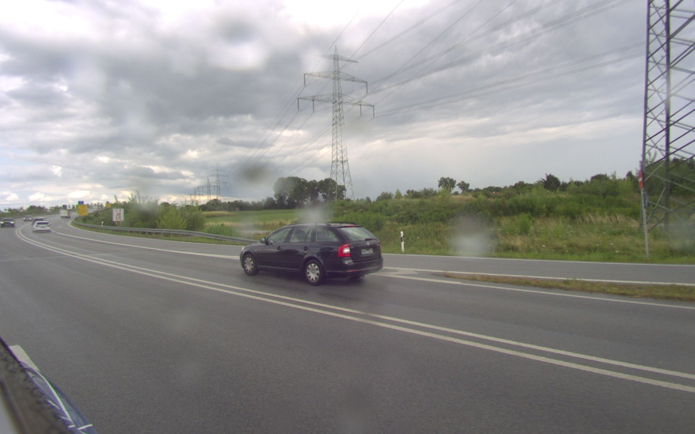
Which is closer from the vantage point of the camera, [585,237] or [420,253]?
[420,253]

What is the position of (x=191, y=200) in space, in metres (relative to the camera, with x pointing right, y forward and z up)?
(-19.78, 45.52, 2.06)

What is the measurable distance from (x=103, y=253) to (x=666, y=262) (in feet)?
81.3

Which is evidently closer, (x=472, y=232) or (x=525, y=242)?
(x=525, y=242)

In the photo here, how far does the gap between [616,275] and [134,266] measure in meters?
15.1

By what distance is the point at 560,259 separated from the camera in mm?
14168

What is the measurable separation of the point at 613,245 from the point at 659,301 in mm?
12243

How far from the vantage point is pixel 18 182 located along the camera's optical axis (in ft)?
8.60

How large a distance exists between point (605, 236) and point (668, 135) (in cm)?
737

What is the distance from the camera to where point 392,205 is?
53.6m

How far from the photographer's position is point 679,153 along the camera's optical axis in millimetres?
19175

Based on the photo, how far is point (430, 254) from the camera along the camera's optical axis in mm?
7362

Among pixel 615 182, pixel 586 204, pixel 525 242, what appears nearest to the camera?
pixel 525 242

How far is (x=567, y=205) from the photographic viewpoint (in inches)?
1574

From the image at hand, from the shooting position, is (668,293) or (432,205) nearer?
(668,293)

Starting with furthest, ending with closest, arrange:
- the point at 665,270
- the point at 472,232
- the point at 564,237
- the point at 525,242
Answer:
the point at 472,232 > the point at 564,237 > the point at 525,242 > the point at 665,270

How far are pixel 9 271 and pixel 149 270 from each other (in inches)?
183

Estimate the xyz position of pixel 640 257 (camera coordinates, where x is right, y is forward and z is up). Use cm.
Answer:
(1129, 1413, -153)

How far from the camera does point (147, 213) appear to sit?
152 feet

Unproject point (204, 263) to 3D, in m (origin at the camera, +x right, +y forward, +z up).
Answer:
(-5.45, 13.75, -1.72)

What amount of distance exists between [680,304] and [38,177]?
370 inches

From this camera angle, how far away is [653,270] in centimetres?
1065

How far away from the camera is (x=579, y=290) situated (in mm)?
7622
